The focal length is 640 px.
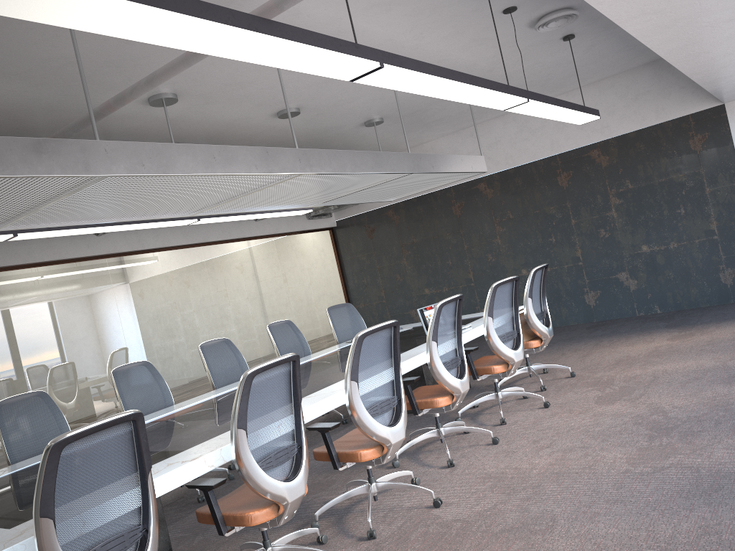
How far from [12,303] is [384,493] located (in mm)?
5121

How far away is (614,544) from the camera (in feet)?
9.58

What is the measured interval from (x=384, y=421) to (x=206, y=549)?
140cm

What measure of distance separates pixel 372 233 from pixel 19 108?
23.2 ft

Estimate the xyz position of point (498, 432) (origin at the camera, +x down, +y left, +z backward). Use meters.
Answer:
(1.25, -1.04, -5.03)

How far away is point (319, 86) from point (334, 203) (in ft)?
4.62

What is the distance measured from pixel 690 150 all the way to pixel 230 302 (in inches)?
267

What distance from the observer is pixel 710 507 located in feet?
10.0

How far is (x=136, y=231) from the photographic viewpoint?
8.43 meters

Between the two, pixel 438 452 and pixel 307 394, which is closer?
pixel 307 394

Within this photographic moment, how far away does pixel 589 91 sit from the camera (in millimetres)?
9009

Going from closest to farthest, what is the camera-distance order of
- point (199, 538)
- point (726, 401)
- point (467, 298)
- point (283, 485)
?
point (283, 485) < point (199, 538) < point (726, 401) < point (467, 298)

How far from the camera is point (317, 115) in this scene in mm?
7303

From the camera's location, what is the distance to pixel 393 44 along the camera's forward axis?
5.52 metres

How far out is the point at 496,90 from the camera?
4314mm

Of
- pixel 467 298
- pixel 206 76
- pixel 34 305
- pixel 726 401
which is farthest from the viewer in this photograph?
pixel 467 298

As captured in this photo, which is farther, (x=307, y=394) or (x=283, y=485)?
(x=307, y=394)

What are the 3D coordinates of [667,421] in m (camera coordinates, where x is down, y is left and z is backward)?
(1.01, -2.07, -4.40)

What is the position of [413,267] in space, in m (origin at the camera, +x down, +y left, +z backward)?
(-0.14, -0.80, -11.06)

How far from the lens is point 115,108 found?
484 centimetres

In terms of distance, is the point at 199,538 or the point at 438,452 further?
the point at 438,452

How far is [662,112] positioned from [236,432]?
304 inches

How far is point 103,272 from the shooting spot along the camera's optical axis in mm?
8083
